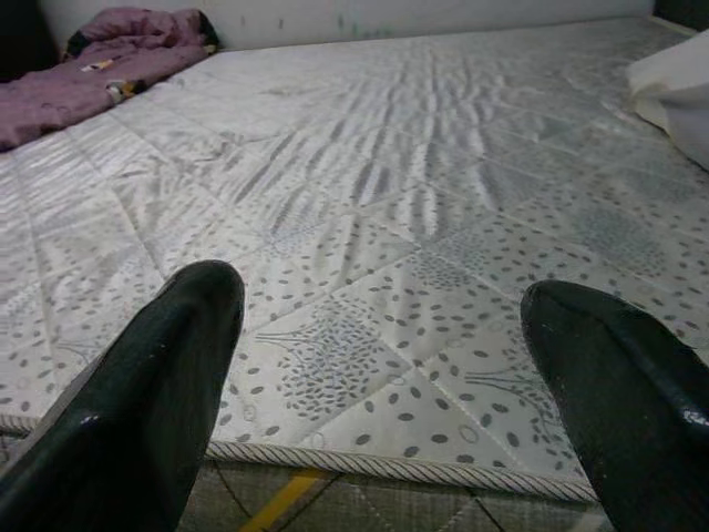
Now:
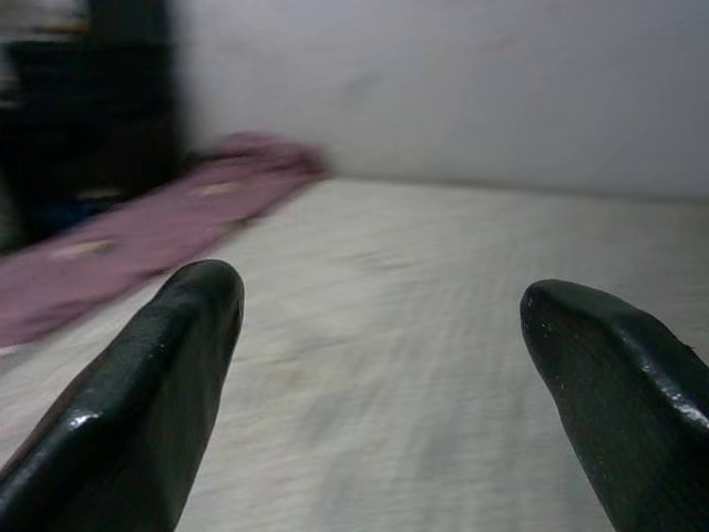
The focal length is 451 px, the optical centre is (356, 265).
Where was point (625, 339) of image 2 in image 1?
on the gripper
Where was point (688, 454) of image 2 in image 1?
on the gripper
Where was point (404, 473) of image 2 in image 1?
[356, 179]
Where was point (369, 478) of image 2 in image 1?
[321, 187]
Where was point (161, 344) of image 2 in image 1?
on the gripper
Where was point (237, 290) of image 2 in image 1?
on the gripper
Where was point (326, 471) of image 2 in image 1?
[278, 191]
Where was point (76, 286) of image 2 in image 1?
out of view
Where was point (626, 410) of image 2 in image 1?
on the gripper
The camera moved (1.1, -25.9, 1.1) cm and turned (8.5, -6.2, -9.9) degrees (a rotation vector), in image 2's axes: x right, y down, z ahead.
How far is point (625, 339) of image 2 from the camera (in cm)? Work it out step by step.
In image 1: it moves with the camera, so can't triangulate
Estimated depth ~ 6.9 cm
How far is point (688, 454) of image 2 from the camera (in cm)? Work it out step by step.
In image 1: it moves with the camera, so can't triangulate
Estimated depth ~ 5.8 cm
